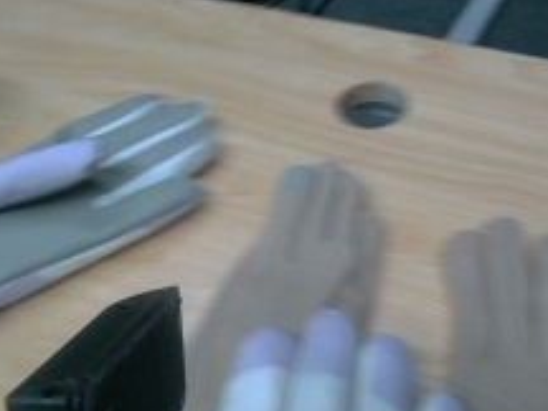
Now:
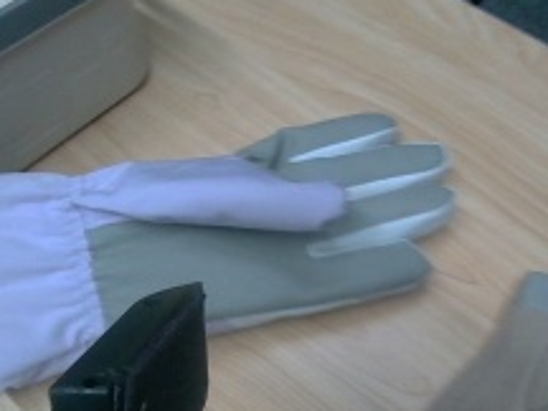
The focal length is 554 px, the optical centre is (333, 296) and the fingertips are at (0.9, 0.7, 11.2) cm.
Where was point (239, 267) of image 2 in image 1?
[38, 230]
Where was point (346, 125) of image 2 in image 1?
[118, 109]
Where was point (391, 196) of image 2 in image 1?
[160, 146]
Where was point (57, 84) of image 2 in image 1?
out of view
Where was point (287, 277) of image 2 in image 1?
[79, 226]
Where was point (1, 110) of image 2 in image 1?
out of view
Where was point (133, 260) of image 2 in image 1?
out of view
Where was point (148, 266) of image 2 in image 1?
out of view
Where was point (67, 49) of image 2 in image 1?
out of view
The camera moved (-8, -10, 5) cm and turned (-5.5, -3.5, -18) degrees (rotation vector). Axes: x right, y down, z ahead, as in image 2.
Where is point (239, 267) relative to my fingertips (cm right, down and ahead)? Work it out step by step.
In image 1: (38, 230)
Lens distortion: small
Corrected for the turn = (38, 230) rotated by (5.5, 3.5, 18) degrees = (116, 96)
Disparity in y = 96 - 267 = -171 px
Pixels from centre = 96 - 296 = -200 px
Depth = (focal length * move down - pixels from centre * move ahead) / disparity = (554 * (-10) - (-200) * 5) / (-171) = (-5540 - (-1000)) / (-171) = -4540 / (-171) = 26.5 cm
Right of the camera = (x - centre x) * depth / focal length = (239 - 333) * 26.5 / 554 = -4.5 cm
Down from the camera = (y - centre y) * depth / focal length = (267 - 296) * 26.5 / 554 = -1.4 cm
From the fingertips = (right, down, depth) - fingertips = (-4.5, -1.4, 26.5) - (0.9, 0.7, 11.2) = (-5.4, -2.1, 15.3) cm
Between the fingers? no
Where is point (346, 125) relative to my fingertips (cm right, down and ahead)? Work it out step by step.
In image 1: (118, 109)
Lens distortion: small
Corrected for the turn = (118, 109) rotated by (5.5, 3.5, 18) degrees = (225, -2)
Disparity in y = -2 - 125 = -127 px
Pixels from centre = -2 - 296 = -298 px
Depth = (focal length * move down - pixels from centre * move ahead) / disparity = (554 * (-10) - (-298) * 5) / (-127) = (-5540 - (-1490)) / (-127) = -4050 / (-127) = 31.9 cm
Right of the camera = (x - centre x) * depth / focal length = (346 - 333) * 31.9 / 554 = 0.7 cm
Down from the camera = (y - centre y) * depth / focal length = (125 - 296) * 31.9 / 554 = -9.8 cm
From the fingertips = (right, down, depth) - fingertips = (0.7, -9.8, 31.9) - (0.9, 0.7, 11.2) = (-0.2, -10.5, 20.7) cm
Between the fingers? no
